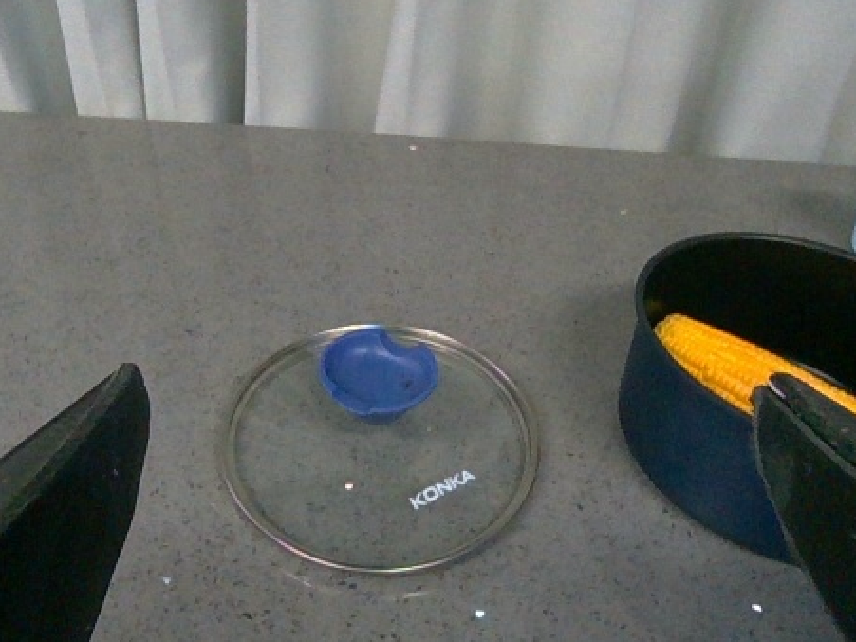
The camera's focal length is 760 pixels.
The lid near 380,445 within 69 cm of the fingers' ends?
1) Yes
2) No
1
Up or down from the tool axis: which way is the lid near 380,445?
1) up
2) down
2
